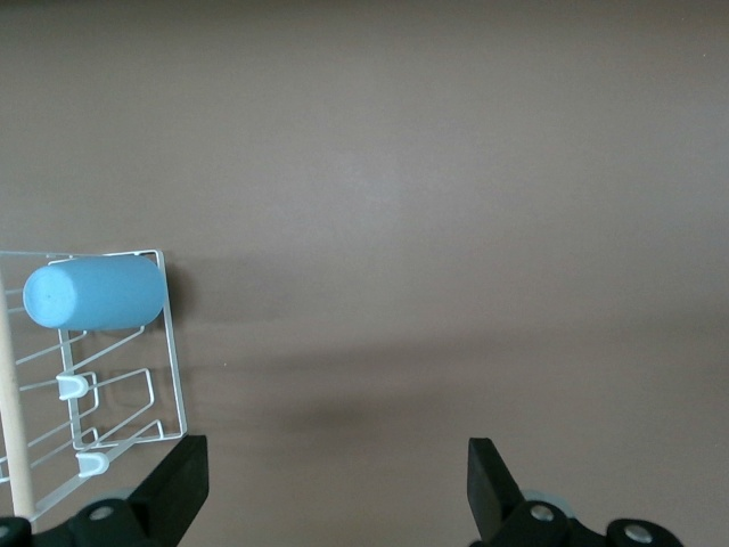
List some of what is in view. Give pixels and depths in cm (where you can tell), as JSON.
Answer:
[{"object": "white wire rack", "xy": [168, 341]}, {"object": "light wooden dowel", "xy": [13, 433]}, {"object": "light-blue cup", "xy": [93, 293], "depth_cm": 39.8}]

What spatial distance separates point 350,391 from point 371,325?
0.278ft

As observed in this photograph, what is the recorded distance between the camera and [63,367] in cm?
53.1

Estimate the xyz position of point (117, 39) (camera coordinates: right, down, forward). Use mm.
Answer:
(-294, -281, 514)

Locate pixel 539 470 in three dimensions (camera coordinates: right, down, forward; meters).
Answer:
(0.212, 0.237, 0.541)

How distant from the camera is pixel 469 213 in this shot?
1.726 ft

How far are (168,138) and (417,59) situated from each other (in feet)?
1.014

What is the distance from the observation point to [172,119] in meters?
0.519

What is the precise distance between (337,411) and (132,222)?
1.099 ft

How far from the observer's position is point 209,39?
515 millimetres

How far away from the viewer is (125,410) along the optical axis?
535mm

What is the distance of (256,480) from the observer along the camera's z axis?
54.0cm

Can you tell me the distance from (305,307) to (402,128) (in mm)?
241

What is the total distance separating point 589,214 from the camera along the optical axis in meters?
0.527

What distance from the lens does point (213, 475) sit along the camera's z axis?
0.540 m
